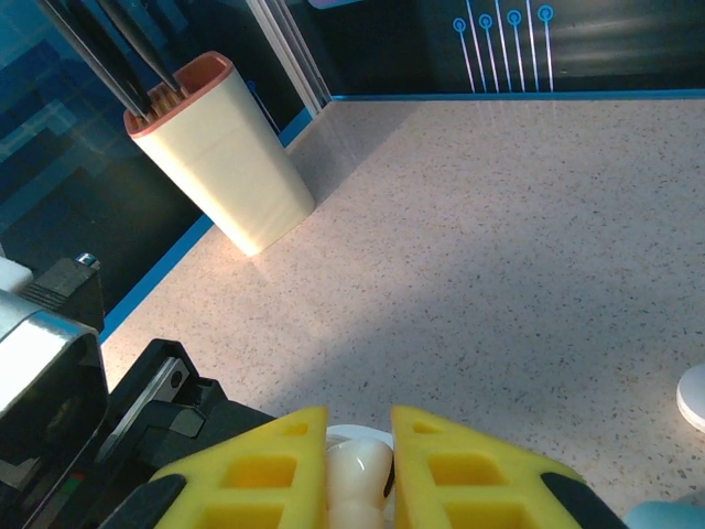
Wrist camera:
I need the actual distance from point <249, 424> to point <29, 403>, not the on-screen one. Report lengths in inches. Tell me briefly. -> Between point <249, 424> and point <29, 403>, the distance is 2.5 inches.
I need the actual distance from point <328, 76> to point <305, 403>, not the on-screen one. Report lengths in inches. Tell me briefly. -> Between point <328, 76> and point <305, 403>, the distance is 23.9 inches.
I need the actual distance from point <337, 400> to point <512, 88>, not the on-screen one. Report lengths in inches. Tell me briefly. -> Between point <337, 400> and point <512, 88>, the distance is 18.4 inches.
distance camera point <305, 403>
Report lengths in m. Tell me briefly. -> Seen from the camera, point <305, 403> lies at a depth of 0.390 metres.
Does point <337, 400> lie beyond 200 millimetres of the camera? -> Yep.
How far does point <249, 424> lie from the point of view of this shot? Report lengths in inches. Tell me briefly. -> From where the picture was taken, point <249, 424> is about 5.0 inches away.
